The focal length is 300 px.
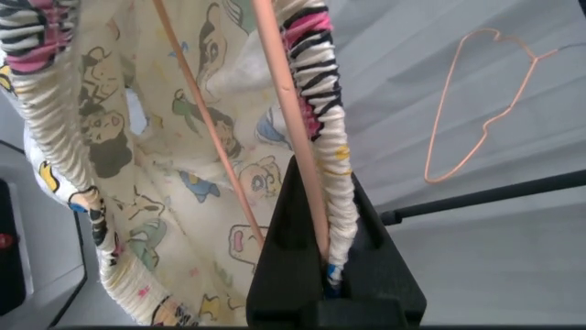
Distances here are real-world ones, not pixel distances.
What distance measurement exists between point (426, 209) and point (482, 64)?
27.84 inches

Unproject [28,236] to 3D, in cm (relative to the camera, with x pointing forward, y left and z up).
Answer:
(61.6, 55.3, -15.0)

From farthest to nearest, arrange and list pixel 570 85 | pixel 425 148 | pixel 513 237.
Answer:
pixel 425 148 → pixel 513 237 → pixel 570 85

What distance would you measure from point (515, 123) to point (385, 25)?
0.64 meters

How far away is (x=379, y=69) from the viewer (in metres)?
1.30

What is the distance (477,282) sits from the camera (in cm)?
109.0

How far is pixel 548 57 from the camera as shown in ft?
2.82

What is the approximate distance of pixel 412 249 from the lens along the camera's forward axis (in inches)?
49.90

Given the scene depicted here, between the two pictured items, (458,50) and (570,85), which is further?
(458,50)

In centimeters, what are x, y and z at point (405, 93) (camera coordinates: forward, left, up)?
(122.2, -47.1, 29.7)

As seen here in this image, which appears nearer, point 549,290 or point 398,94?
point 549,290

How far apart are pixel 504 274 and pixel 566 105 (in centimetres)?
58.0

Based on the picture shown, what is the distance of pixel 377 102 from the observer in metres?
1.33

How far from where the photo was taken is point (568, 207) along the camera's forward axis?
0.85 meters

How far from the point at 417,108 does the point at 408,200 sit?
0.38 m

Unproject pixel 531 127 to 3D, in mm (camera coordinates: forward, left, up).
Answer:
(909, -746, 115)

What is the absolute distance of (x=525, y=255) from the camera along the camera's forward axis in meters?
0.96

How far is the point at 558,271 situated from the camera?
0.90m

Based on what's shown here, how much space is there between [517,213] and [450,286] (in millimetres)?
410

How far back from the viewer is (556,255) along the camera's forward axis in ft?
2.95

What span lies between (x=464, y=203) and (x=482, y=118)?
25.66 inches

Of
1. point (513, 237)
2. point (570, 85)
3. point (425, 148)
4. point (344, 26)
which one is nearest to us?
point (570, 85)

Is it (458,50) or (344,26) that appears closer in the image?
(458,50)
